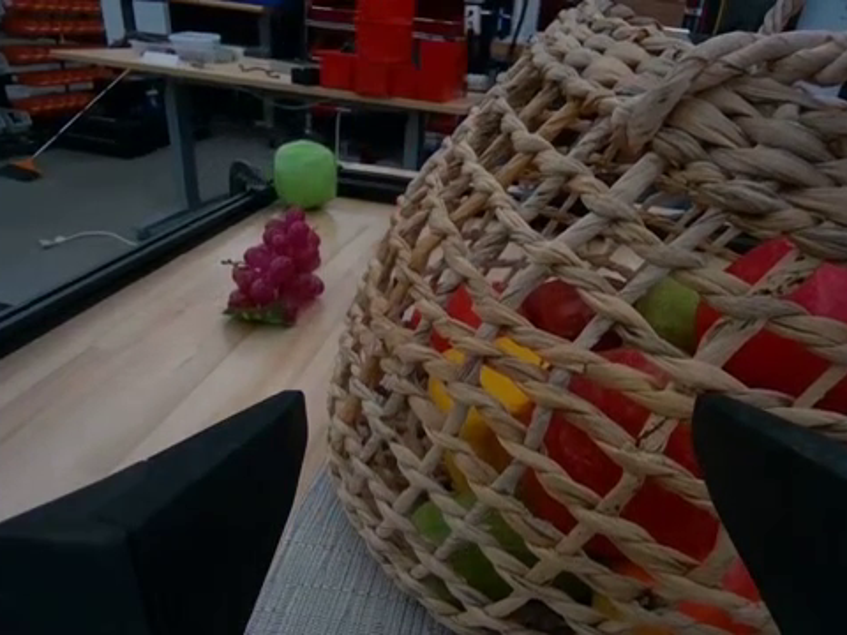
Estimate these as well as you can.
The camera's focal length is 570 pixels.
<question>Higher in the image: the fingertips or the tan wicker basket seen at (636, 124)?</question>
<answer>the tan wicker basket seen at (636, 124)</answer>
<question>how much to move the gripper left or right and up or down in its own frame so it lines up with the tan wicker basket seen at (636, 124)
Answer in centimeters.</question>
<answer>right 3.6, up 5.3</answer>
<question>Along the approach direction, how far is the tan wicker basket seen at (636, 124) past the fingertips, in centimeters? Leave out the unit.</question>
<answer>5.9</answer>
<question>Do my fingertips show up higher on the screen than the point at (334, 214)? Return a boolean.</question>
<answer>false</answer>
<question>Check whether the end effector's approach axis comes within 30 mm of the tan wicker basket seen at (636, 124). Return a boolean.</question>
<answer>false</answer>
